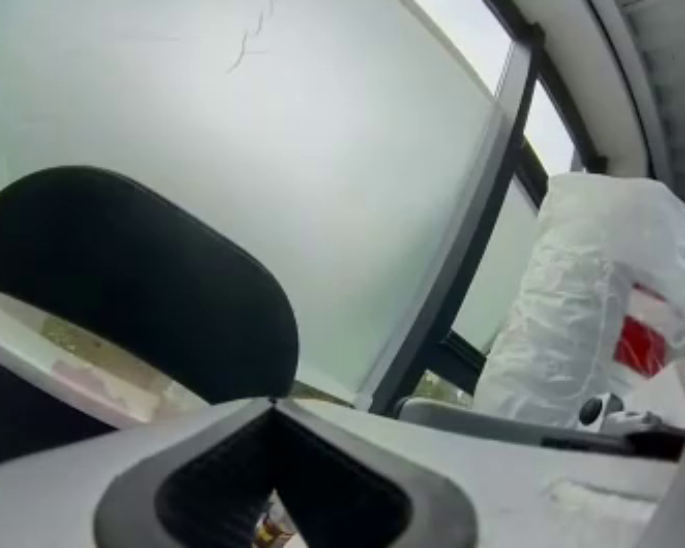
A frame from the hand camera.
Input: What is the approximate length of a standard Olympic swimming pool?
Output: A standard Olympic swimming pool is 50 metres long.
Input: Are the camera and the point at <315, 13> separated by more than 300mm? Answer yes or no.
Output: Yes
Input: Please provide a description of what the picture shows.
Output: The picture is a tilted close view past grey and black gripper parts, showing a rounded black panel, frosted panes in dark frames, and a bulky white plastic-wrapped item with a red patch.
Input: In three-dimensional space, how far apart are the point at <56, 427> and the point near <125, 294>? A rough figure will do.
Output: Roughly 172mm
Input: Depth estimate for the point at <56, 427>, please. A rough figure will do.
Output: Roughly 234mm
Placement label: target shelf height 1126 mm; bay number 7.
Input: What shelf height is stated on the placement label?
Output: 1126 mm
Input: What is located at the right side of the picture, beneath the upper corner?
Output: A bulky item in translucent white plastic
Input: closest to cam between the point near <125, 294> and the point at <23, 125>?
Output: The point near <125, 294>
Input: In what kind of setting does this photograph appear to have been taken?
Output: It appears to have been taken beside large frosted panels set in dark frames.
